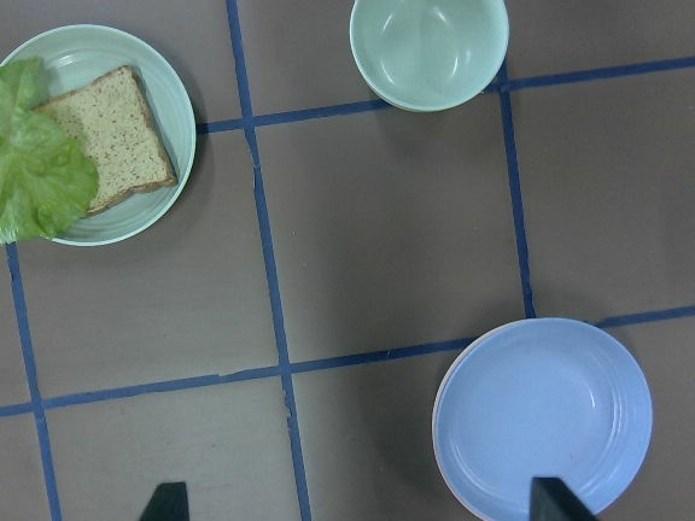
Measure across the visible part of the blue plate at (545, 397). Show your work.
Actual size ≈ 20.2 cm
Edges: (435, 448), (648, 393)
Size in pixels = √((648 − 435)² + (448 − 393)²) = 220 px
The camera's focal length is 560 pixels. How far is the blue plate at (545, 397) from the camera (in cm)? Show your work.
Depth = focal length × actual size / size in pixels = 560 × 20.2 / 220 = 51.4 cm
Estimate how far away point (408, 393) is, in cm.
54.3
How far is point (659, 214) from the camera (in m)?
0.539
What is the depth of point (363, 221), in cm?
53.8
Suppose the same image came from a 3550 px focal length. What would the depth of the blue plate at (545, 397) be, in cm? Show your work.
Depth = focal length × actual size / size in pixels = 3550 × 20.2 / 220 = 326.0 cm
